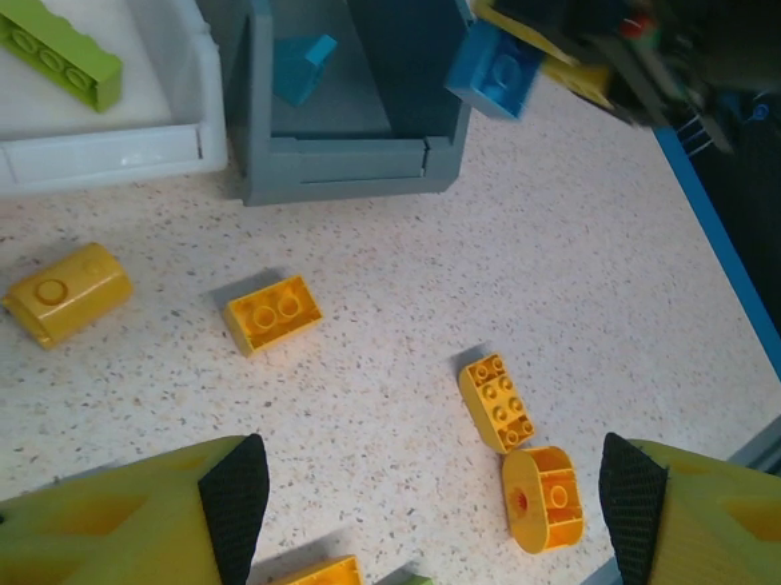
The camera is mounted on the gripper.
Is the squat orange block near x=273, y=313 leftward or rightward of the gripper? Use a full sentence.
The squat orange block near x=273, y=313 lies to the gripper's left.
Which way should I jog the tool to line it up with the long lime green brick near x=62, y=48, left or right? Use a full sentence.
Relative to the end effector, the long lime green brick near x=62, y=48 falls on the left.
Forward gap along the gripper's pointing direction between gripper tips and the squat orange block near x=273, y=313, in inches? Use a full sentence.
Moving straight along its axis, the tool tip reaches the level of the squat orange block near x=273, y=313 after 7.5 in.
For the hand to aim right at the long lime green brick near x=62, y=48, up or down according to its camera? Use a full sentence.
From the wrist cam's viewpoint, getting the tool on the long lime green brick near x=62, y=48 means going up.
